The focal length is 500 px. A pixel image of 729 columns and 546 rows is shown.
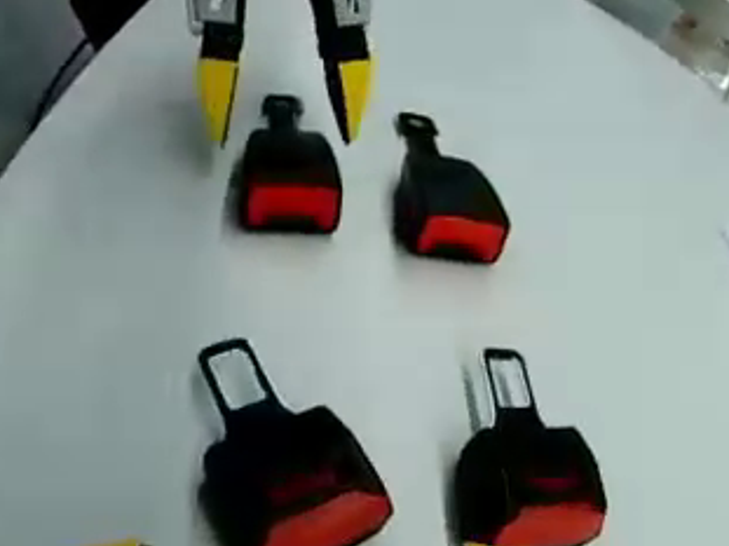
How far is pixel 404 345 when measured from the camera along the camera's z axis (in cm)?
21.9

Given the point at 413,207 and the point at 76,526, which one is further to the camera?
the point at 413,207

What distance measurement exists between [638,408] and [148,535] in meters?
0.23

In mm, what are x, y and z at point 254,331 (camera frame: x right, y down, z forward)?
(-47, 25, 208)

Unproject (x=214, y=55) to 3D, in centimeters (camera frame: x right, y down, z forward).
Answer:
(-7.6, -11.9, 24.0)

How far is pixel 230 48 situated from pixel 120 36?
0.970 ft

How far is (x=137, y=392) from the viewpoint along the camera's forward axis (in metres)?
0.17

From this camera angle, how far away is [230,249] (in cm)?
24.0

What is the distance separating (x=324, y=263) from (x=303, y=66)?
0.830 ft

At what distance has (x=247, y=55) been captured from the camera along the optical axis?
1.382 ft

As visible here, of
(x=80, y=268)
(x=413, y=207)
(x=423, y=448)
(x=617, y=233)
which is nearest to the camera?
(x=423, y=448)

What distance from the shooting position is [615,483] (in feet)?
0.62

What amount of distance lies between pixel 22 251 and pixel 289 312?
0.14m

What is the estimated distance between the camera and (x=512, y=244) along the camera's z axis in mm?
287

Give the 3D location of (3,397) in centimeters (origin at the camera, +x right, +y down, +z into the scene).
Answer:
(-14.4, 4.9, 15.7)

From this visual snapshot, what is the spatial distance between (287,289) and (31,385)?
12.3 cm

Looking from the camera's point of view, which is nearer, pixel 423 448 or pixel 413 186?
pixel 423 448

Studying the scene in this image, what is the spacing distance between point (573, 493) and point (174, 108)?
0.34 metres

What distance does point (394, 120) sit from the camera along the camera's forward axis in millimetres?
368

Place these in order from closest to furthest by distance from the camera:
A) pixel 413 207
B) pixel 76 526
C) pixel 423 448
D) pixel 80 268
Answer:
pixel 76 526 < pixel 423 448 < pixel 80 268 < pixel 413 207

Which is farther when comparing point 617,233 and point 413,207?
point 617,233

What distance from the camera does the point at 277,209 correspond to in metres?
0.24

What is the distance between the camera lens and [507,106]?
440 mm
